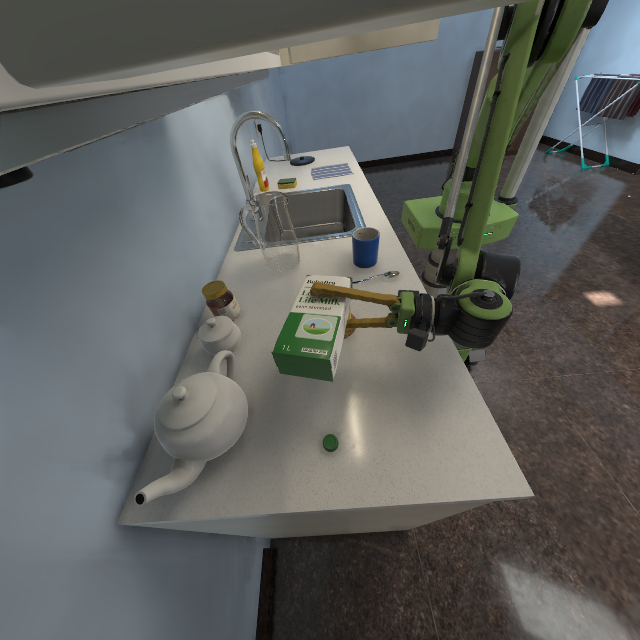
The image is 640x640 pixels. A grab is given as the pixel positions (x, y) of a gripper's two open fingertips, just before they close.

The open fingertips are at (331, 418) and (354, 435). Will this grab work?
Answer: No

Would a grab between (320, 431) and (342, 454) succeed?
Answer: Yes

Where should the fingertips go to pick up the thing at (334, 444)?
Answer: [[319, 433], [341, 453]]

